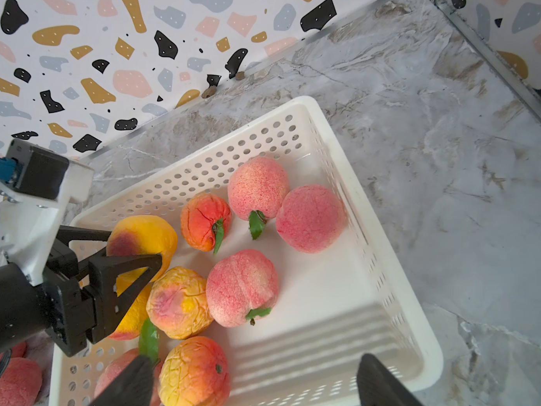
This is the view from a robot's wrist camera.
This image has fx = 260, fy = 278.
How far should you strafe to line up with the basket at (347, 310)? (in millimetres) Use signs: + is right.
+91
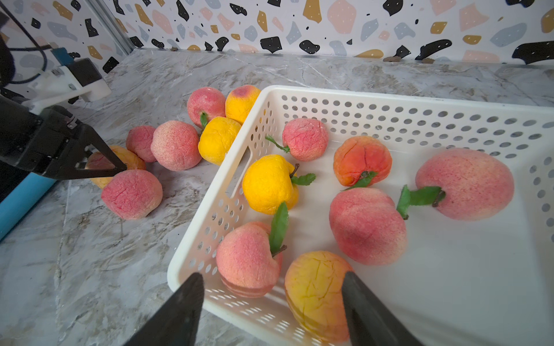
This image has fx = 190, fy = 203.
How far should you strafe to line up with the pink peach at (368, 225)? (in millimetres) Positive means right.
+85
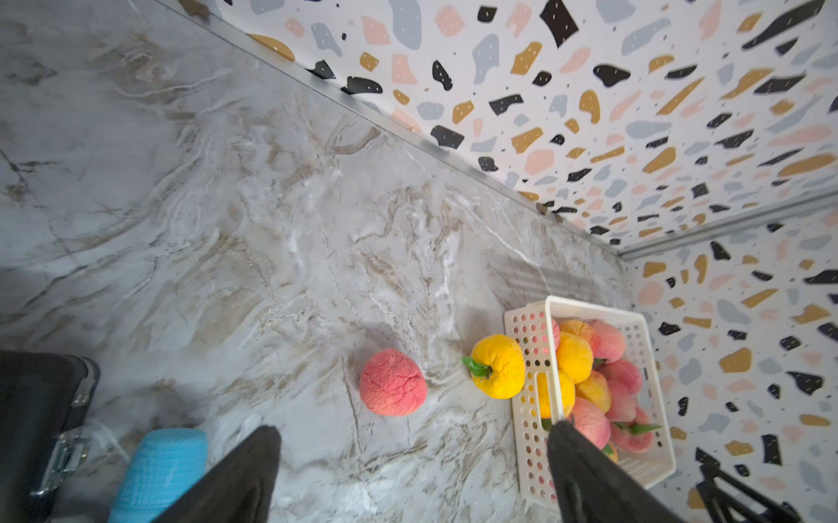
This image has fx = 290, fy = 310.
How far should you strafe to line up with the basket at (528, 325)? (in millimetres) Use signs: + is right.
+160
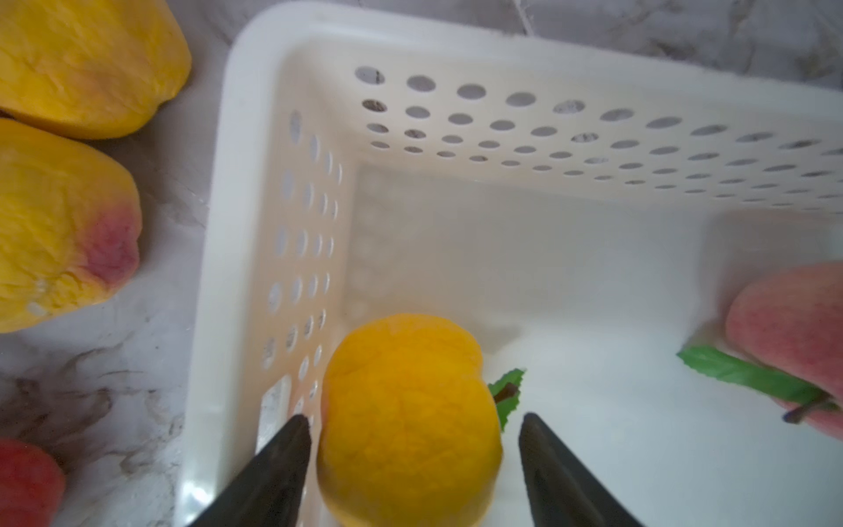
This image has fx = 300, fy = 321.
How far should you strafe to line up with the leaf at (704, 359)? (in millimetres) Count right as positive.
+145
